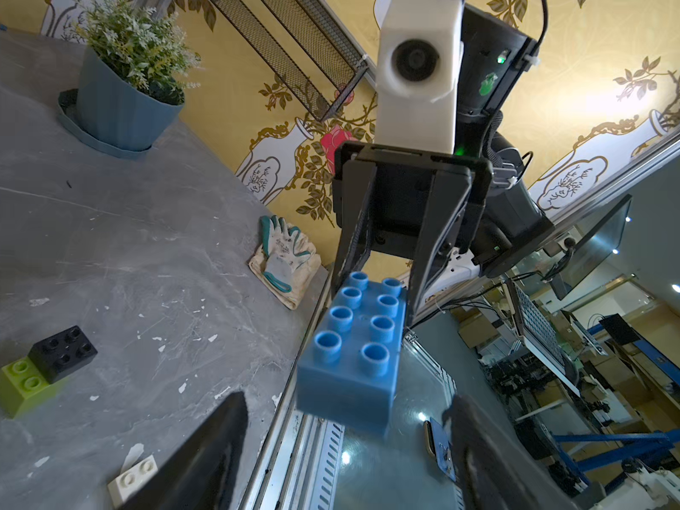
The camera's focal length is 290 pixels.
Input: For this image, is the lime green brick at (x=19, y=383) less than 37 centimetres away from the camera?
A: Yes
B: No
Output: A
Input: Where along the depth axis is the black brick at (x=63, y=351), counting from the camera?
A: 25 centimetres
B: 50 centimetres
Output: A
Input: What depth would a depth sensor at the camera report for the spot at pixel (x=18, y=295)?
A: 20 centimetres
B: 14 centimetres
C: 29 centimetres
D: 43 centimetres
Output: C
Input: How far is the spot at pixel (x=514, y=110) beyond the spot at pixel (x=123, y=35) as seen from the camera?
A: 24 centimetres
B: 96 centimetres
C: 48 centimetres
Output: A
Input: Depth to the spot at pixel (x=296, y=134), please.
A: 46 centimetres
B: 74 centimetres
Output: B
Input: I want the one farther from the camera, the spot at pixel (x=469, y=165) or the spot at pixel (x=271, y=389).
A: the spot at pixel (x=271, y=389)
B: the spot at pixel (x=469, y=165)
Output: A
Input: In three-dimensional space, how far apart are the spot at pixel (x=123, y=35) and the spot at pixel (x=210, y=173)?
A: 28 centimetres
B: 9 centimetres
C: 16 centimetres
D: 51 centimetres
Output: A
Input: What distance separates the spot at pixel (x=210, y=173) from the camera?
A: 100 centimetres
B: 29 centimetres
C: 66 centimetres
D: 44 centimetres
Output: C
